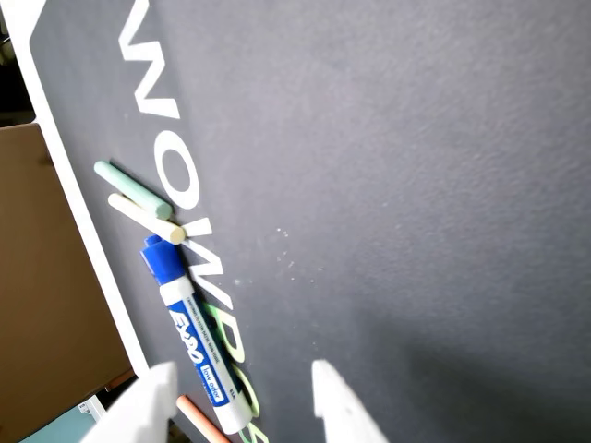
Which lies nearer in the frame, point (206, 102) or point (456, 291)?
point (456, 291)

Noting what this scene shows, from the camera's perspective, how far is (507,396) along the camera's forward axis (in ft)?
0.257

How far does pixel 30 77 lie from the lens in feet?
0.969

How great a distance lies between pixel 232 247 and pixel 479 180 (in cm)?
10.5

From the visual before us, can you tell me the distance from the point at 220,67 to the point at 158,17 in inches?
1.62

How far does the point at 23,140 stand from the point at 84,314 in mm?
259

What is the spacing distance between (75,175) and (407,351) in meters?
0.322

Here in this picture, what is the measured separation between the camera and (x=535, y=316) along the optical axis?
0.068m

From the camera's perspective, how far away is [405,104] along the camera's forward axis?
72mm

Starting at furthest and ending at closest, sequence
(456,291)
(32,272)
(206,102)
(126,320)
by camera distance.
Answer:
(32,272) → (126,320) → (206,102) → (456,291)

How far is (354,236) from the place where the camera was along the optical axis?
94 mm

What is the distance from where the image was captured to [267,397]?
0.569ft

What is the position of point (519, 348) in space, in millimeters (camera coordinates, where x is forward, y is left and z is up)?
(73, -51, -28)

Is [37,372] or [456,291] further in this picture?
[37,372]

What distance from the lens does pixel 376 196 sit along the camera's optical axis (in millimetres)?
85

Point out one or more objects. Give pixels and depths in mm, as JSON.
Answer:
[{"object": "marker", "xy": [196, 347], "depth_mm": 180}]

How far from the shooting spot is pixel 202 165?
0.139 metres

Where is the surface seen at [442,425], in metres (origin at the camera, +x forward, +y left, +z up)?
(0.096, -0.044, -0.059)
